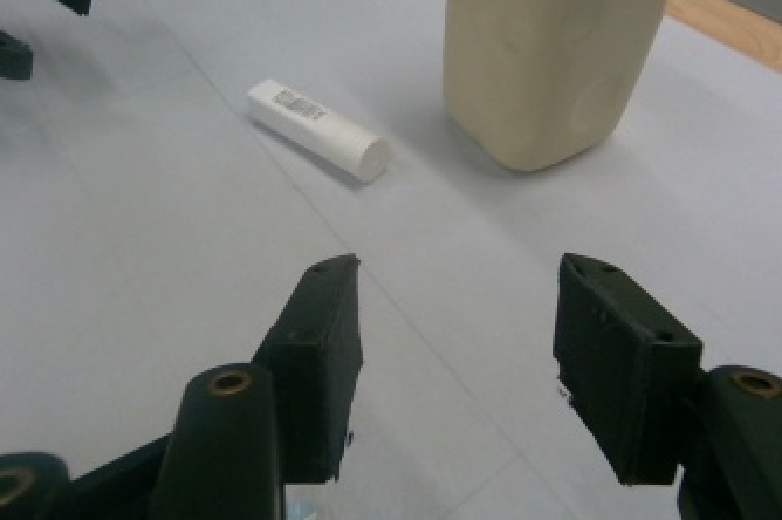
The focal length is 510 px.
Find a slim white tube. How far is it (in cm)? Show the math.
Position in the image: (284, 108)
Opposite edges: (306, 148), (326, 111)
Span in the image = √((326 − 306)² + (148 − 111)²) = 42 px
True span ≈ 2.2 cm
Depth = focal length × true span ÷ span in the image = 510 × 2.2 ÷ 42 = 26.7 cm
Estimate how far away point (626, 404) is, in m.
0.076
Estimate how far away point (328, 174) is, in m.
0.272
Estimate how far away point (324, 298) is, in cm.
8.5
